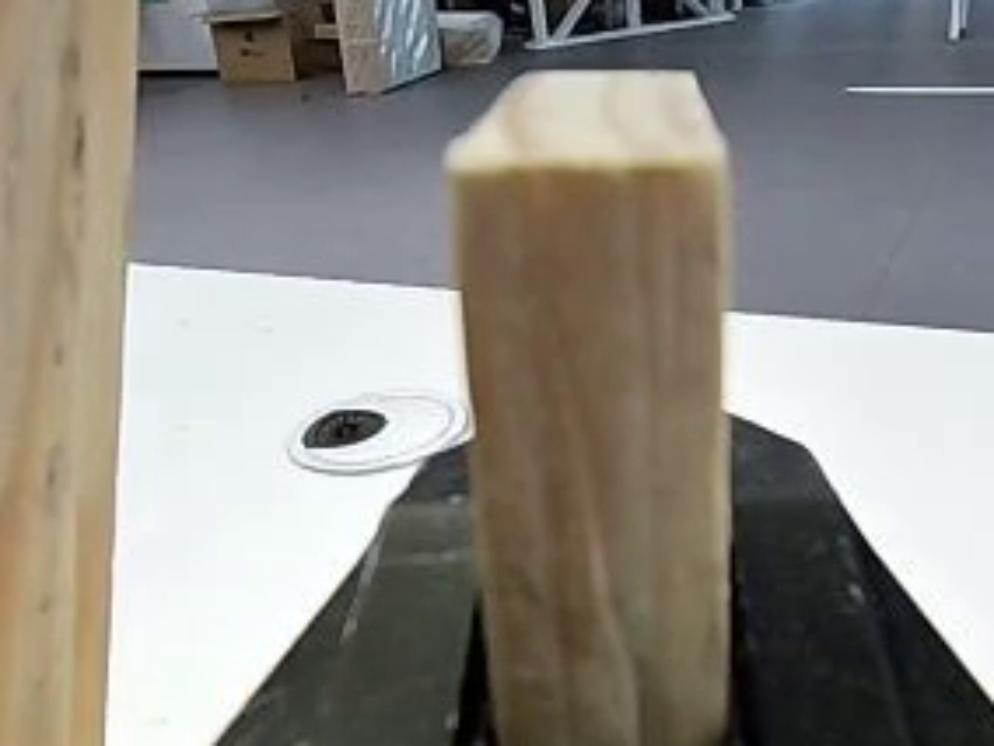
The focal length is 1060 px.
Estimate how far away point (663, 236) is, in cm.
5.4
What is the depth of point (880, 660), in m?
0.06
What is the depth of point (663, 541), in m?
0.06
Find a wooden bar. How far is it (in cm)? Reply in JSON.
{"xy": [589, 264], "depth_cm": 5.3}
